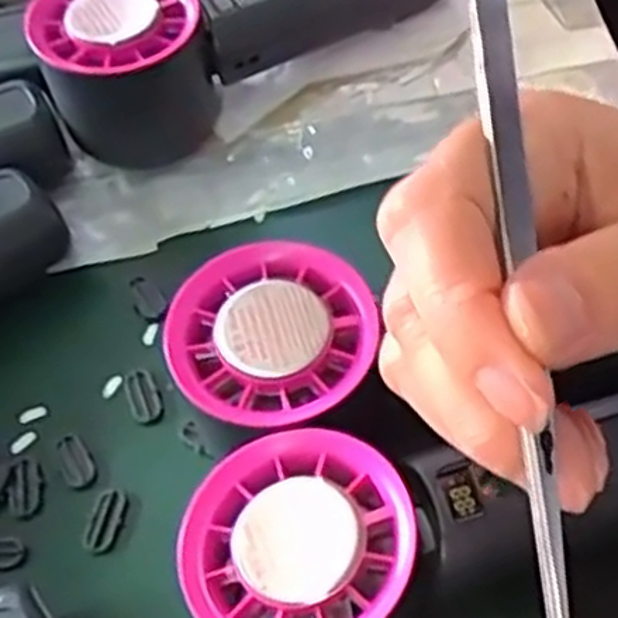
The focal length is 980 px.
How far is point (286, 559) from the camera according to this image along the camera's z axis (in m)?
0.243

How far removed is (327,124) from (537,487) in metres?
0.235

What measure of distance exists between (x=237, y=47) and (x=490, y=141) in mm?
208

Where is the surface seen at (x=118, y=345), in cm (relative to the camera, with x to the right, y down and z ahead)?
(-6.3, 1.2, 34.5)

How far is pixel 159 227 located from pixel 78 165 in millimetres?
47

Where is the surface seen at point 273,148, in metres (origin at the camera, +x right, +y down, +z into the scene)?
(-0.012, -0.061, 0.376)

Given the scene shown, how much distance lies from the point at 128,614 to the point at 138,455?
4.9 cm

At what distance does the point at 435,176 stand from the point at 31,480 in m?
0.203

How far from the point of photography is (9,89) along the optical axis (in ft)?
1.209

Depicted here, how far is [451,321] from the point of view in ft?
0.532

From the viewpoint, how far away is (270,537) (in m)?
0.246

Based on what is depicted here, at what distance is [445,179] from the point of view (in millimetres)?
169

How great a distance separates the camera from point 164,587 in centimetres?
29.8

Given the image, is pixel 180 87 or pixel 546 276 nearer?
pixel 546 276

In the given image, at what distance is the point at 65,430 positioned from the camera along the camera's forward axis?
1.090ft

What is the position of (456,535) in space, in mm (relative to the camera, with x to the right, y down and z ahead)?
(38, 58, 249)

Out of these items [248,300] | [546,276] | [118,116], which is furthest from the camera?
[118,116]

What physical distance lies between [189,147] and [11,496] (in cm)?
14.2

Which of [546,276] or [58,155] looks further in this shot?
[58,155]

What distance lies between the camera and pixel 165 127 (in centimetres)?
37.9

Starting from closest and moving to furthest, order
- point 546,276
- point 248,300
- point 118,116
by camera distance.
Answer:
point 546,276
point 248,300
point 118,116

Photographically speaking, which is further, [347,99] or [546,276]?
[347,99]

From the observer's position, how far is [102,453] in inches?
12.77
